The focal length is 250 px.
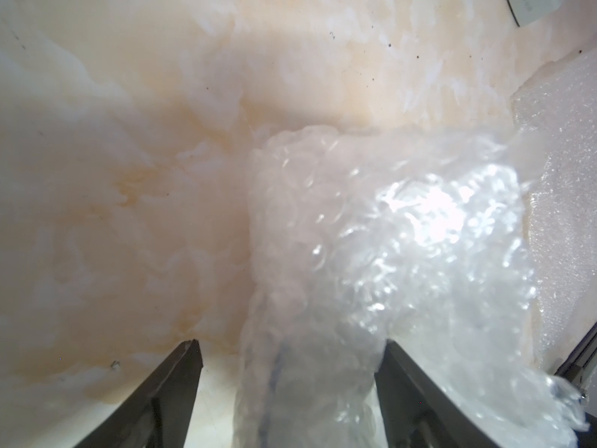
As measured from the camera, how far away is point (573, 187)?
0.326 m

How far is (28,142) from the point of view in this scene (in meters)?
0.070

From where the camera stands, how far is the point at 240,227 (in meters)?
0.109

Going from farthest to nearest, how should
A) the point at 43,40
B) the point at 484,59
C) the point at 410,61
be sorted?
the point at 484,59 → the point at 410,61 → the point at 43,40

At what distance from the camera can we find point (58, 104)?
73mm

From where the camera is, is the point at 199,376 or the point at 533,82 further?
the point at 533,82

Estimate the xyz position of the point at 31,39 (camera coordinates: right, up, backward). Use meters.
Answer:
(-0.080, 0.051, -0.068)

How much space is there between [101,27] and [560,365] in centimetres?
58.2

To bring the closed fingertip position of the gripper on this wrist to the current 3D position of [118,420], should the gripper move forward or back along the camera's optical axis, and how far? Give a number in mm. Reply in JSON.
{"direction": "back", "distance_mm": 39}

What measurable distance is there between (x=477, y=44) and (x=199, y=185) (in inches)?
8.85

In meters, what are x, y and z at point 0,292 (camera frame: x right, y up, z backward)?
(-0.090, -0.019, -0.070)

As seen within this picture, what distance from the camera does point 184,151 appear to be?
94mm

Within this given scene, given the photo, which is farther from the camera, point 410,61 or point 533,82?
point 533,82

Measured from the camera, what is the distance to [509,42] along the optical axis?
0.711 ft

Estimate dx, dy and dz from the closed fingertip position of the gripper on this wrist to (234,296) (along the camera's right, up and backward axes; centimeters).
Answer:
(-2.2, 1.8, -1.4)

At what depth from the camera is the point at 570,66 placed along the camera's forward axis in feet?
0.944

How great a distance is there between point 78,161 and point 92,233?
0.074ft

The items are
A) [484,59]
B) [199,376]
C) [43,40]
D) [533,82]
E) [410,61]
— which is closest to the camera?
[43,40]

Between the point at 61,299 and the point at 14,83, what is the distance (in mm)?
63

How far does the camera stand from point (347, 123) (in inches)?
5.26

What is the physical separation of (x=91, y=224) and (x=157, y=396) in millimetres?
56

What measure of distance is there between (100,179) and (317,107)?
0.315ft

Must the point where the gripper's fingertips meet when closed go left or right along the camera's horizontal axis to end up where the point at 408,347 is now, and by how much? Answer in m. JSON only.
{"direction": "right", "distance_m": 0.051}

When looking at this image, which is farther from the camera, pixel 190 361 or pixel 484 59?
pixel 484 59

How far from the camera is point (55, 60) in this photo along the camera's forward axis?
0.234 feet

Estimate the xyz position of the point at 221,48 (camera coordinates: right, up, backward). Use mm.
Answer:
(-31, 66, -97)

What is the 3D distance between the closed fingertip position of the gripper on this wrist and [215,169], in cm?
7.5
